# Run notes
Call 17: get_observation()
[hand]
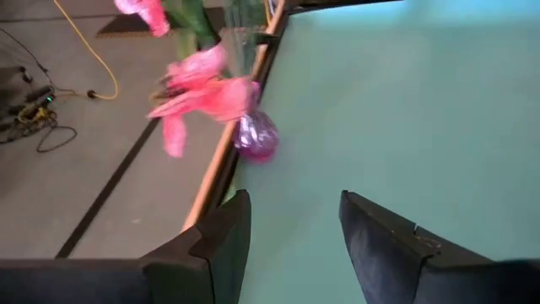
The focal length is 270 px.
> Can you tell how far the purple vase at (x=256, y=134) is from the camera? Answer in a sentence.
It's 0.341 m away.
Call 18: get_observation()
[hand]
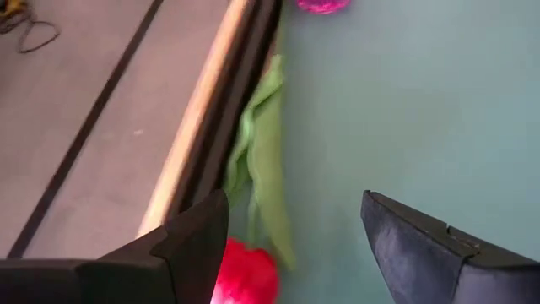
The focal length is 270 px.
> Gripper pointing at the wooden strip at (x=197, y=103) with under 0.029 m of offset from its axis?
No
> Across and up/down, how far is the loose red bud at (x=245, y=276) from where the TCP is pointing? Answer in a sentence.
Shift 0.020 m to the left and 0.022 m down.
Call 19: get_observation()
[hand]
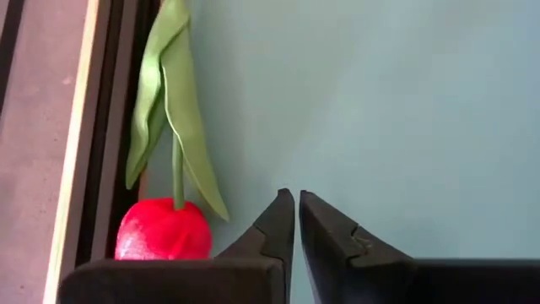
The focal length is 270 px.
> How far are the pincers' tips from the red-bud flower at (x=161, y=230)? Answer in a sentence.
I estimate 0.053 m.
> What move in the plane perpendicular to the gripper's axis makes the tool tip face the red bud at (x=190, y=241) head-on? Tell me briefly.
Just 0.042 m to the left and 0.012 m down.
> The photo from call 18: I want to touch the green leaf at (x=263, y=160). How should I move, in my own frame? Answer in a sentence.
Shift 0.014 m to the left, 0.009 m up and 0.022 m forward.
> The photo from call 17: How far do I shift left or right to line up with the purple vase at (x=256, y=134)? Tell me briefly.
About 0.031 m to the left.
